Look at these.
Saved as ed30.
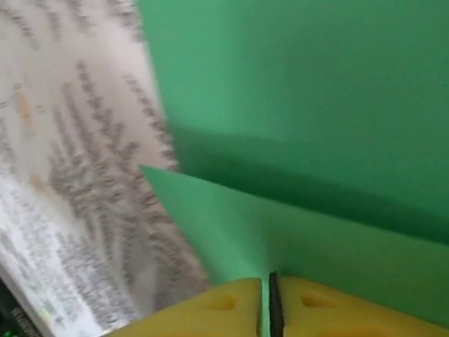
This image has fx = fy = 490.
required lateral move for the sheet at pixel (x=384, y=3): right
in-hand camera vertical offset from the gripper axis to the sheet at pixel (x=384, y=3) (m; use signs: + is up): 0.057
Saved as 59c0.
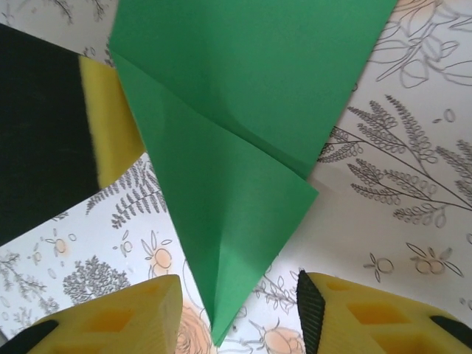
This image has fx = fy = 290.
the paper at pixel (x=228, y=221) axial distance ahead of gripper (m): 0.038
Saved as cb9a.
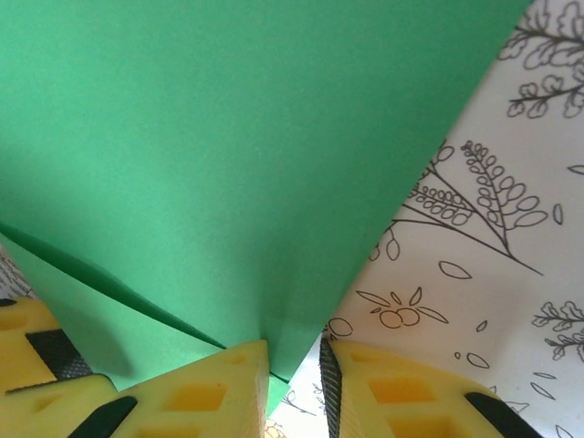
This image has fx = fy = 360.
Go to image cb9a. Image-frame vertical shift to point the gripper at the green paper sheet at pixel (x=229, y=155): up
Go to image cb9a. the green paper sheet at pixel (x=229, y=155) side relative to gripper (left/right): left
